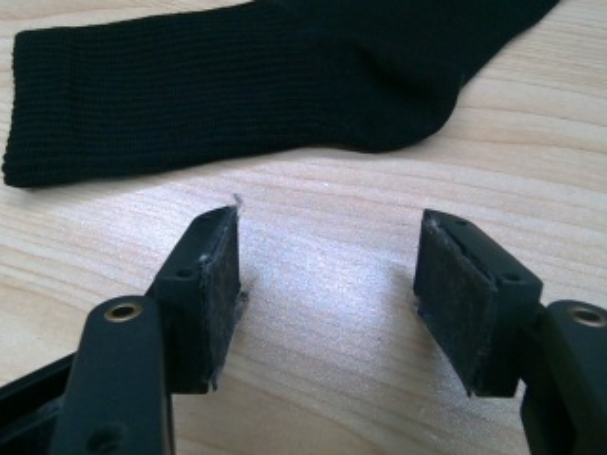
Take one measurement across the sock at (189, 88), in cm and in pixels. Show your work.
True size ~ 16.3 cm
Opposite edges: (14, 106), (488, 59)
Size in the image = sqrt((488 - 14)**2 + (106 - 59)**2) = 476 px
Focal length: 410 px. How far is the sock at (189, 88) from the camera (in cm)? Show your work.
Distance = focal length * true size / size in the image = 410 * 16.3 / 476 = 14.0 cm
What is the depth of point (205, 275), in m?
0.07
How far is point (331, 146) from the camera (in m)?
0.13
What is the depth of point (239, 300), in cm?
10.5
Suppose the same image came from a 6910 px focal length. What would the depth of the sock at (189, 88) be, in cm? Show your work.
Distance = focal length * true size / size in the image = 6910 * 16.3 / 476 = 236.6 cm
